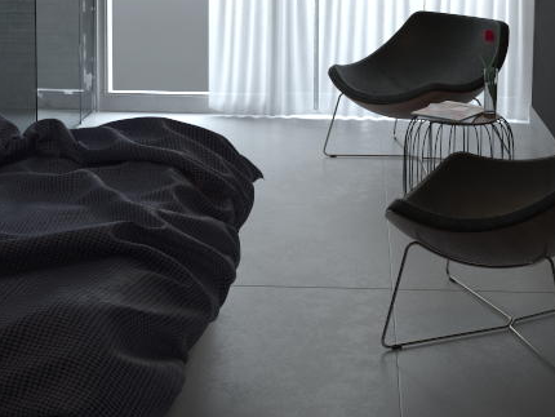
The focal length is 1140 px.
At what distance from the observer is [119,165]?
328cm

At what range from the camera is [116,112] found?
6.66 m

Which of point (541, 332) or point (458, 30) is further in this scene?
point (458, 30)

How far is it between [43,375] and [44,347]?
6 centimetres

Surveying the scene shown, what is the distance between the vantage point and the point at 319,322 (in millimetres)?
3725

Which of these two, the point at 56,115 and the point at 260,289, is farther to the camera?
the point at 56,115

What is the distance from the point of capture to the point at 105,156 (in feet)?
10.9

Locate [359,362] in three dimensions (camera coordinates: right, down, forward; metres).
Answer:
(0.24, 0.44, 3.44)

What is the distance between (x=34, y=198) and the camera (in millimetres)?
3180

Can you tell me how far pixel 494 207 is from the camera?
3805 mm

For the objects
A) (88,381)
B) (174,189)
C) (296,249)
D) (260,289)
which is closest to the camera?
(88,381)

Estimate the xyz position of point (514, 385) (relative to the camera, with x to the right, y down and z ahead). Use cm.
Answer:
(67, 49, 329)

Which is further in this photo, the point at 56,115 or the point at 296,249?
the point at 56,115

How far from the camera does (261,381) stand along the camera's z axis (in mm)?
3327

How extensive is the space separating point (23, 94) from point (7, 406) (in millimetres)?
3293

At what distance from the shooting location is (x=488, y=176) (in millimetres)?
3890

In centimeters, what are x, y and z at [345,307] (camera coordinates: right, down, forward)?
(22, 32, 384)

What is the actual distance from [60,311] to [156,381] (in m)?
0.25

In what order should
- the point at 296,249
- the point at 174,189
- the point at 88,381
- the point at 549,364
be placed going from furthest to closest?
the point at 296,249, the point at 549,364, the point at 174,189, the point at 88,381

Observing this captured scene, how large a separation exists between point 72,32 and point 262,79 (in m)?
1.12

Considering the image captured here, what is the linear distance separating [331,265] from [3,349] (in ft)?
6.44

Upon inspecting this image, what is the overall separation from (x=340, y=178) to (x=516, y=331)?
181 centimetres

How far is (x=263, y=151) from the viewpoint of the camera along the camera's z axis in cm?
580
